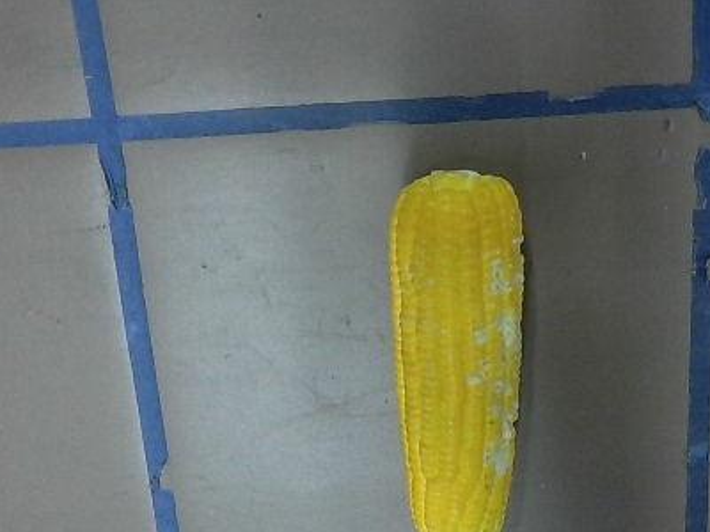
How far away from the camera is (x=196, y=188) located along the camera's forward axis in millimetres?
341

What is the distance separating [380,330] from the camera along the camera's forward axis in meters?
0.35

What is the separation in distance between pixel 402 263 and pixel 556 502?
0.14m

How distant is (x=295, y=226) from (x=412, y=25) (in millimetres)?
93

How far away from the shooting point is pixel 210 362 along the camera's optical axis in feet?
1.18

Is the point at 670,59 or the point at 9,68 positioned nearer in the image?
the point at 670,59

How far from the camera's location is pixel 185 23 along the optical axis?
1.065 feet

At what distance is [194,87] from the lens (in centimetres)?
33.1

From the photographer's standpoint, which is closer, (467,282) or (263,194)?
(467,282)

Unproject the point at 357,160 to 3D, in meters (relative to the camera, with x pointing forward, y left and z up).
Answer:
(0.333, -0.001, 0.043)

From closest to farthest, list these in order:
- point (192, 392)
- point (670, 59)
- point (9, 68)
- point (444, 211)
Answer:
1. point (444, 211)
2. point (670, 59)
3. point (9, 68)
4. point (192, 392)

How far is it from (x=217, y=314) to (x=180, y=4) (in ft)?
0.41

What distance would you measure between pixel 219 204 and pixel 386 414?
11.5 cm

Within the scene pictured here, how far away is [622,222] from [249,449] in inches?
7.45

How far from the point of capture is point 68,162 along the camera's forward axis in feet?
1.12

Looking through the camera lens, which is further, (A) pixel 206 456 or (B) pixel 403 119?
(A) pixel 206 456

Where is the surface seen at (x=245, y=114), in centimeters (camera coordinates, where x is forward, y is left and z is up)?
(33.1, 4.3, 6.0)

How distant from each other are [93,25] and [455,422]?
0.676ft

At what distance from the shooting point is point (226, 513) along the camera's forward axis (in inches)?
14.87

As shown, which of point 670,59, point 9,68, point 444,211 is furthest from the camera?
point 9,68

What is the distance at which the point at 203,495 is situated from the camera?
0.38 metres

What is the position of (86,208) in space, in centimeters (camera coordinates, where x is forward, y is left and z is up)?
(34.6, 10.9, 2.3)

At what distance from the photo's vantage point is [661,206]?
327 millimetres
